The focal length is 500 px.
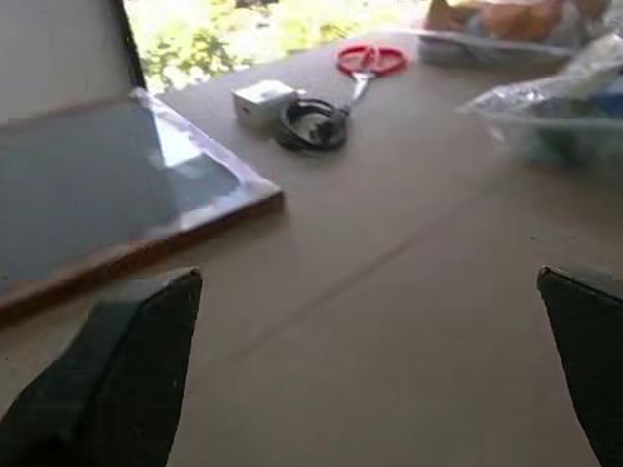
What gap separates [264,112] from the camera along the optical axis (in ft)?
1.451

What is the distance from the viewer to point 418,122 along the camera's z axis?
44.2 cm

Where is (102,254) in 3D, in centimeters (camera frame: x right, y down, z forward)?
(-11.9, 1.2, 28.6)

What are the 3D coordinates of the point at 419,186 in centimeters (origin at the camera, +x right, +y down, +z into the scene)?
(7.5, -3.2, 34.5)

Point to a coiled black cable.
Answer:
[310,126]

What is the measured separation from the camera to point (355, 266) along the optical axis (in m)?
0.278

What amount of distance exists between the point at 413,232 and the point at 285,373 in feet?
0.418

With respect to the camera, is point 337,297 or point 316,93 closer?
point 337,297

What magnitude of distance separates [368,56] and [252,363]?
0.461m

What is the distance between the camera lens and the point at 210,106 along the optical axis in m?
0.507

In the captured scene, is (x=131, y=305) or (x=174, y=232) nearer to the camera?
(x=131, y=305)

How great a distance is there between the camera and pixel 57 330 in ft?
0.823

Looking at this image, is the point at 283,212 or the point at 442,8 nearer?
the point at 283,212

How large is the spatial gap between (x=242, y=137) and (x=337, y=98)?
123mm

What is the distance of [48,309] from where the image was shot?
0.869ft

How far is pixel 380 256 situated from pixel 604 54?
252 mm

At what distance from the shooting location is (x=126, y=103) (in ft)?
1.654

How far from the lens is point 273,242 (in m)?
0.302
